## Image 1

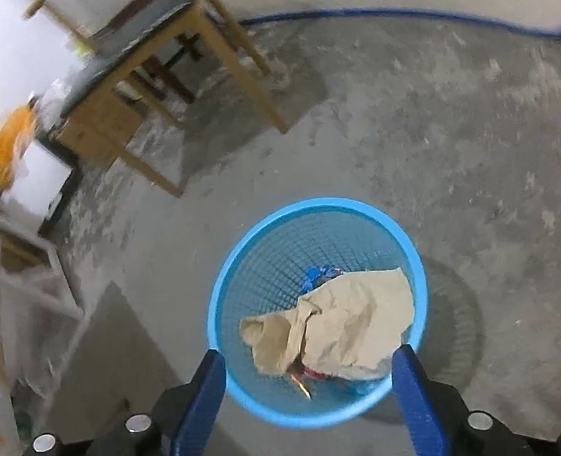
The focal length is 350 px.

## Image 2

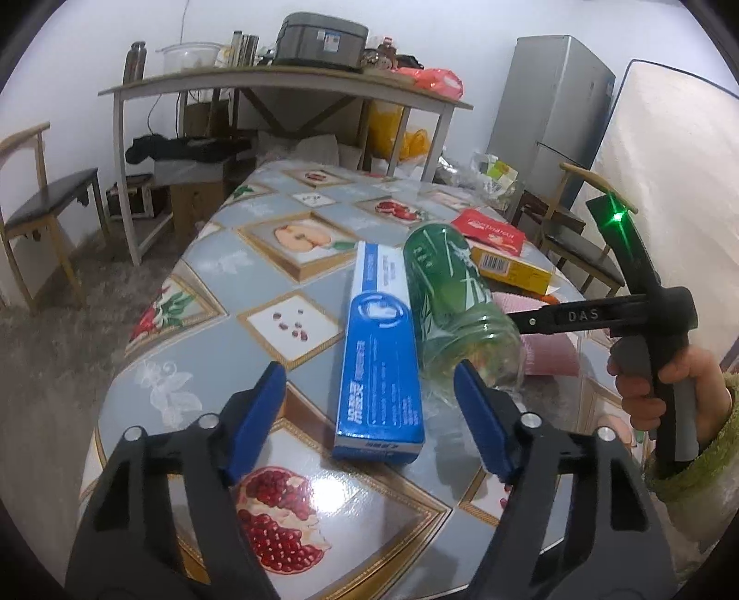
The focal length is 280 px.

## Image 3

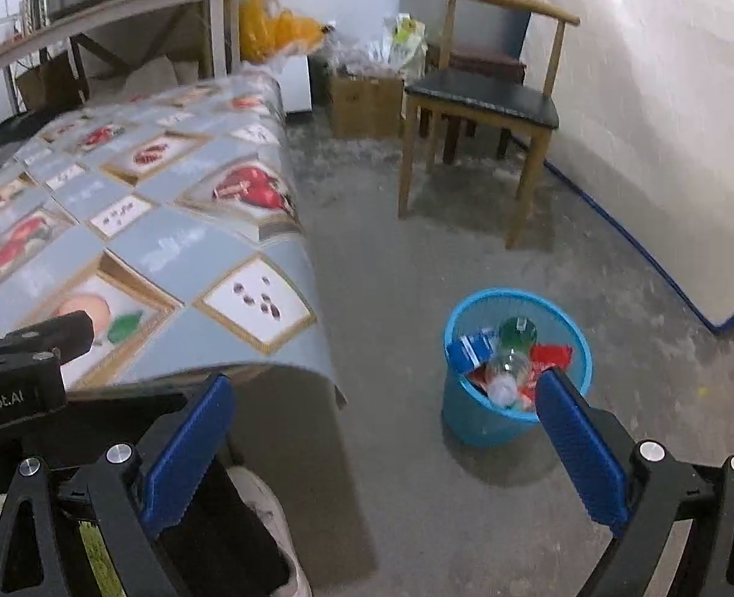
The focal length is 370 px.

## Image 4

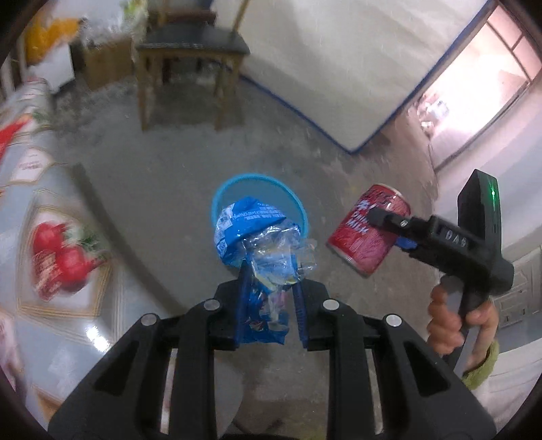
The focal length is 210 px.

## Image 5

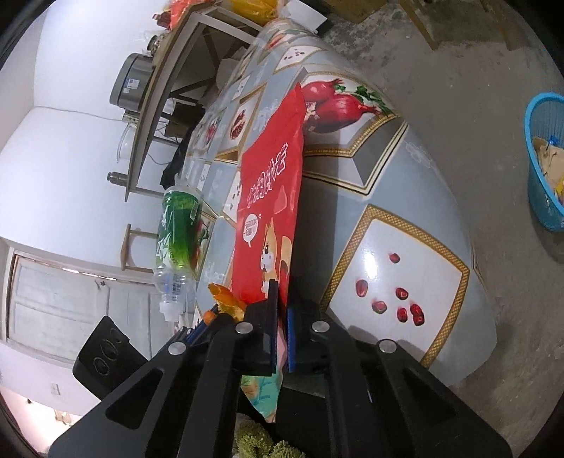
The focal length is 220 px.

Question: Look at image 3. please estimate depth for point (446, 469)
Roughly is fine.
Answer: Approximately 62 centimeters.

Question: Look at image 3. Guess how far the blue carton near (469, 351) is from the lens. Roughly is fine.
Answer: That's 49 centimeters.

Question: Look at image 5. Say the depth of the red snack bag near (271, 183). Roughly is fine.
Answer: About 15 centimeters.

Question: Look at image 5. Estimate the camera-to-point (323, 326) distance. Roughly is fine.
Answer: Point (323, 326) sits about 8 centimeters away.

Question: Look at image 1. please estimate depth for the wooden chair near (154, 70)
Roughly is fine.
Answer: 108 centimeters, roughly.

